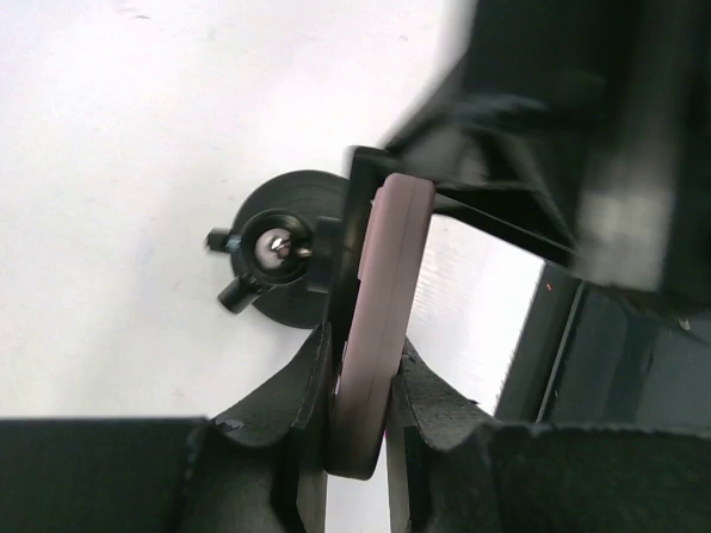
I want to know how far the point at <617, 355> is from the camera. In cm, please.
approximately 35 cm
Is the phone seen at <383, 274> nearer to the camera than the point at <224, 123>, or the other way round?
the phone seen at <383, 274>
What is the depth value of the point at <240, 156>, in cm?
approximately 39 cm
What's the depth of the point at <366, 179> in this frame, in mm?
approximately 146 mm
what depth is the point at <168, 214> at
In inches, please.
approximately 15 in
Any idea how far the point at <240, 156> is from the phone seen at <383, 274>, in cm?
approximately 31 cm
